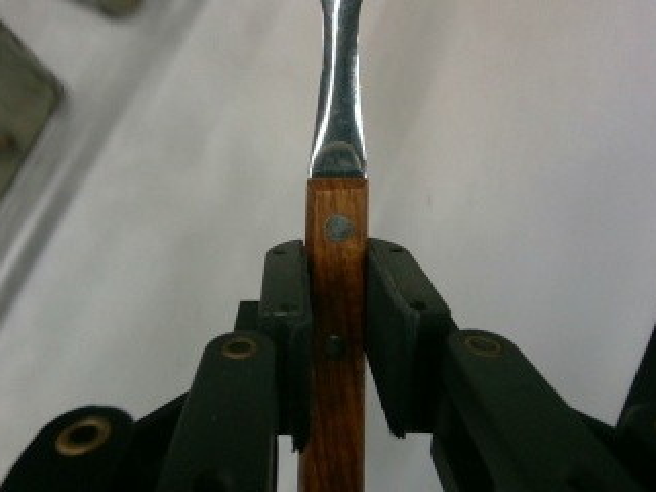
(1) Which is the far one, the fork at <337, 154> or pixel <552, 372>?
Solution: pixel <552, 372>
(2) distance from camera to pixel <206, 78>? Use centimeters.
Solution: 17.7
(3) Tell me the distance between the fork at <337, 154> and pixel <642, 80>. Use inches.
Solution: 6.5
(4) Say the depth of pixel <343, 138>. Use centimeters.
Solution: 8.8
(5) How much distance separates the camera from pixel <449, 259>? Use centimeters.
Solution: 17.0
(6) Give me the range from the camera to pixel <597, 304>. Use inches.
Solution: 6.7
